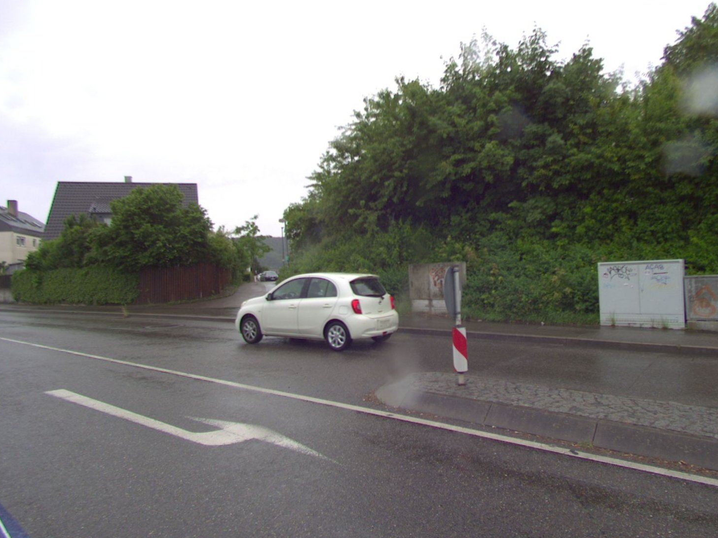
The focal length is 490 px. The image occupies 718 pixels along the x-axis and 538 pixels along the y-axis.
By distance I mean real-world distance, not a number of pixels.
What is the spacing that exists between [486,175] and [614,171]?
374 centimetres

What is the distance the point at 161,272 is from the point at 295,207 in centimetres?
1274

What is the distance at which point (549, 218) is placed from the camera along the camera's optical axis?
15.8 meters

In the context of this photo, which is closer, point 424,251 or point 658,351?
point 658,351

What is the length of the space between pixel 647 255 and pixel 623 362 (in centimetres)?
326

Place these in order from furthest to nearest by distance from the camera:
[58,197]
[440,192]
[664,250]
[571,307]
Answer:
[58,197] → [440,192] → [664,250] → [571,307]

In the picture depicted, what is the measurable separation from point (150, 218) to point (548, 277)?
17.7 meters

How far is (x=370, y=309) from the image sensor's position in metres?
9.10

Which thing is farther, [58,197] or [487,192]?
[58,197]

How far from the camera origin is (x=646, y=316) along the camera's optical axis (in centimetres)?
1121

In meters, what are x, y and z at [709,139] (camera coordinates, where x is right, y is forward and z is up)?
(9.37, 12.70, 3.36)

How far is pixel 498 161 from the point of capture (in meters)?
15.3

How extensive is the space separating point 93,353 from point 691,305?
12.9 metres

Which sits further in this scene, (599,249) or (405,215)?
(405,215)

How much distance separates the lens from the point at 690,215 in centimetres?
1377

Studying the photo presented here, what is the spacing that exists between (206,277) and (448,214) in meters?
12.8

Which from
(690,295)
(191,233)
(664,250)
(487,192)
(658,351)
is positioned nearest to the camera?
(658,351)

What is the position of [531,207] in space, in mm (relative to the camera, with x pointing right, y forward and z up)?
(5393, 15088, 1860)

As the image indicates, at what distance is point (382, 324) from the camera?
348 inches

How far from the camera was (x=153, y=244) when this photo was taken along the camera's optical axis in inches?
891

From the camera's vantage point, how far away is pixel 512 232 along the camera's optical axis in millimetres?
15895

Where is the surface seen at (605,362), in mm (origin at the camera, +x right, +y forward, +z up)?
(6068, 11798, -2235)

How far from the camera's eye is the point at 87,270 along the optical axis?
24.6 metres
